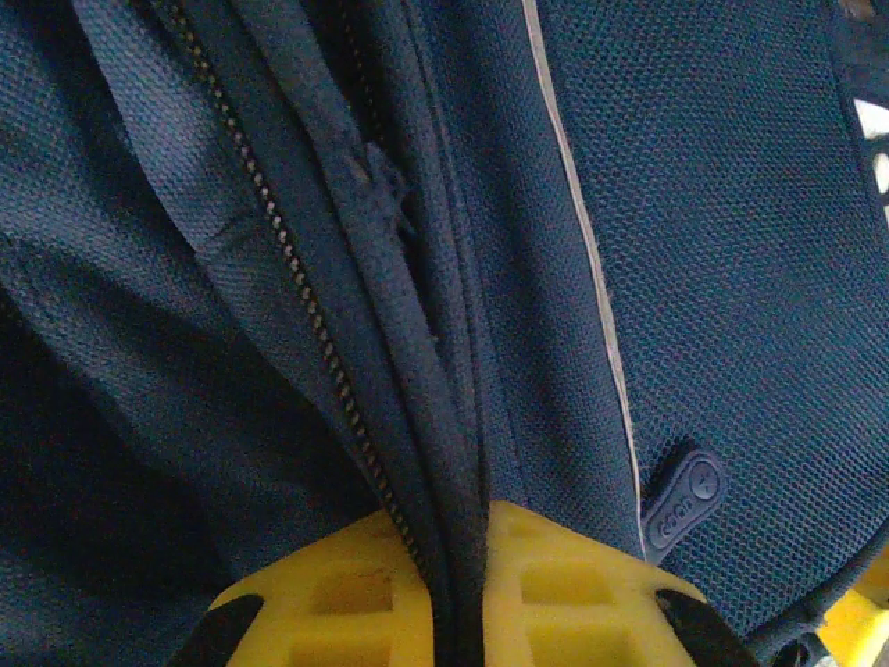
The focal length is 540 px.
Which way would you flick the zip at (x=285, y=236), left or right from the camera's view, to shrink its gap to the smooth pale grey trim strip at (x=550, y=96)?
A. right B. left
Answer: A. right
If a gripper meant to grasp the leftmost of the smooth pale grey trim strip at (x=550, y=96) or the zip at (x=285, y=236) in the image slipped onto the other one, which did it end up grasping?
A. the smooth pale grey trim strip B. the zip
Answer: A. the smooth pale grey trim strip
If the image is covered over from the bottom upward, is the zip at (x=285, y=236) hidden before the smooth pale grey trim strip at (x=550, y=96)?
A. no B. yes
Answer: B. yes
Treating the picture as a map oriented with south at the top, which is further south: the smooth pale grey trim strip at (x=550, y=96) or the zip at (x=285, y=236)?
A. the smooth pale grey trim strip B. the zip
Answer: A. the smooth pale grey trim strip
